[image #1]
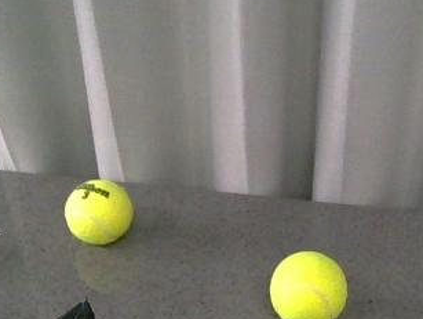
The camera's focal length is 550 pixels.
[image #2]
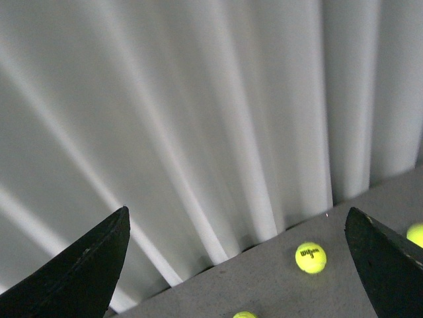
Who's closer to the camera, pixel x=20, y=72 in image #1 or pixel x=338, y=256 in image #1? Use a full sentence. Checking pixel x=20, y=72 in image #1 against pixel x=338, y=256 in image #1, the one with less depth is pixel x=338, y=256 in image #1.
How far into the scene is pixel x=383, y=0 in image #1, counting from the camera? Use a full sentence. By my estimate, pixel x=383, y=0 in image #1 is 543 mm from the camera.
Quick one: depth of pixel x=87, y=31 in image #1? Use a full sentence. Measured from the camera, pixel x=87, y=31 in image #1 is 626 mm away.
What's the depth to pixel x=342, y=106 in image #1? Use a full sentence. Relative to the camera, pixel x=342, y=106 in image #1 sits at a depth of 599 mm.
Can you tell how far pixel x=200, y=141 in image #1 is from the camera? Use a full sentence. Pixel x=200, y=141 in image #1 lies at roughly 695 mm from the camera.
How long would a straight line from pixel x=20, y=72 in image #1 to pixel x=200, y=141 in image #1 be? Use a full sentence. Taking depth into account, pixel x=20, y=72 in image #1 and pixel x=200, y=141 in image #1 are 230 mm apart.
